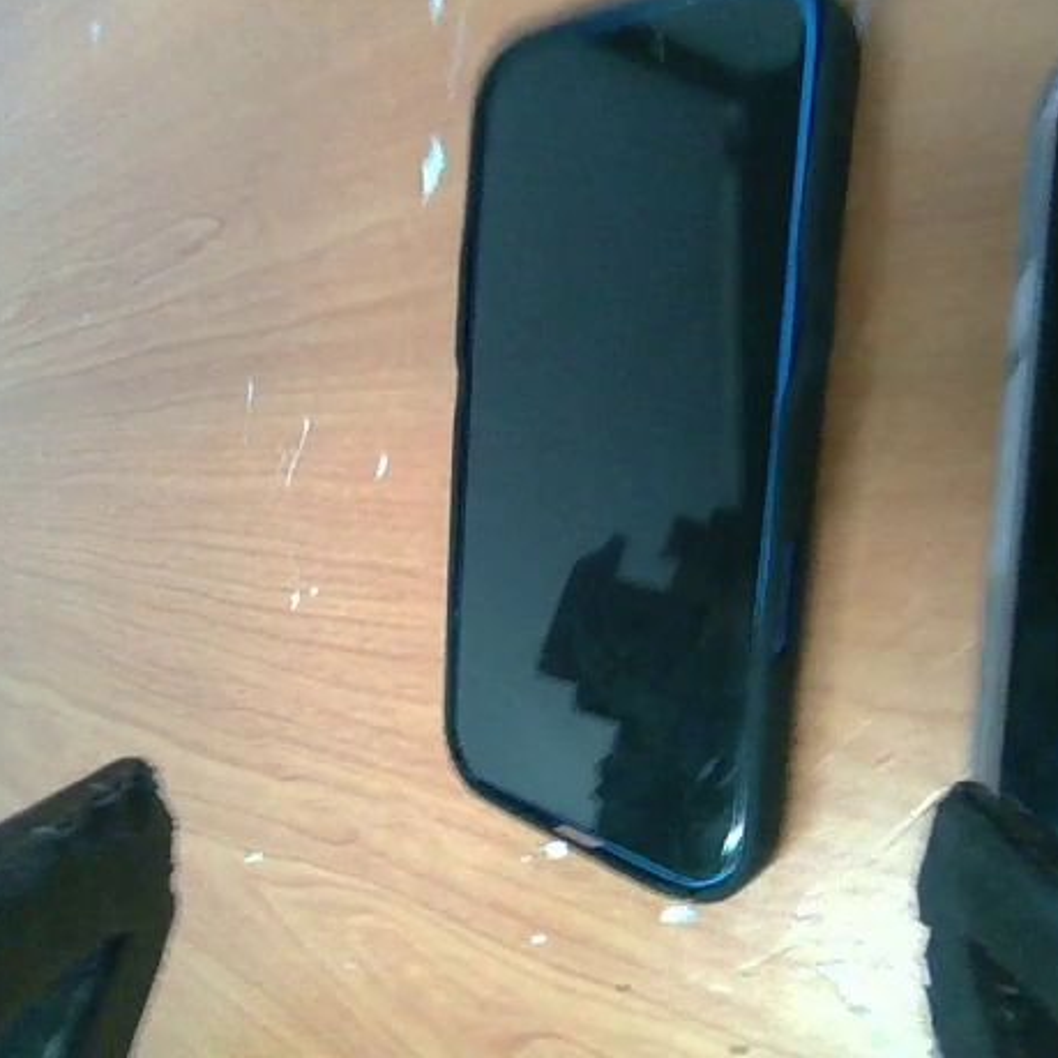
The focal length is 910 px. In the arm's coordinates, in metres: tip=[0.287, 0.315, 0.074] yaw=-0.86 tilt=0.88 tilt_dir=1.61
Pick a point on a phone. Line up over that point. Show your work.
Phone: pixel (664, 134)
Going straight down, the gripper lands at: (839, 707)
Offset right in the picture ≈ -0.023 m
Offset up in the picture ≈ 0.095 m
Picture right, in the arm's axes = (cos(yaw), sin(yaw)) = (cos(-0.86), sin(-0.86)) = (0.652, -0.758)
Picture up, in the arm's axes = (-sin(yaw), cos(yaw)) = (0.758, 0.652)
Move = offset right × picture right + offset up × picture up = -0.023 × (0.652, -0.758) + 0.095 × (0.758, 0.652) = (0.057, 0.079) m
New position = tip + move = (0.287, 0.315) + (0.057, 0.079) = (0.344, 0.394) m
Length of the move = √(0.057² + 0.079²) = 0.097 m
Lined up before the move (within 0.02 m)? 0.097 ≥ 0.02, so no
